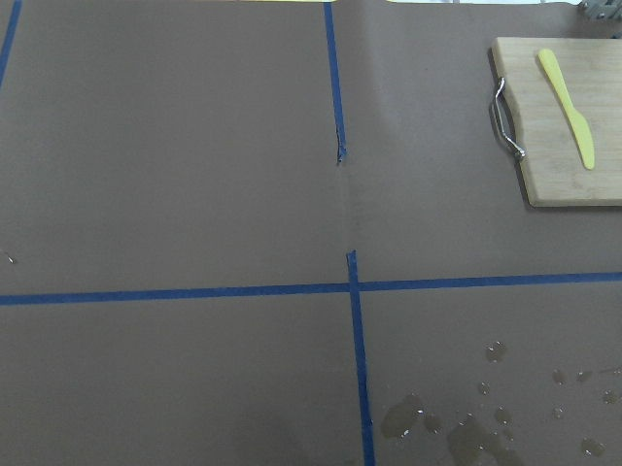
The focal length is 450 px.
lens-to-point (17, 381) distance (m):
0.411
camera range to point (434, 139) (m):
0.542
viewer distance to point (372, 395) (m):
0.429
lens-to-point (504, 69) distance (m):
0.570
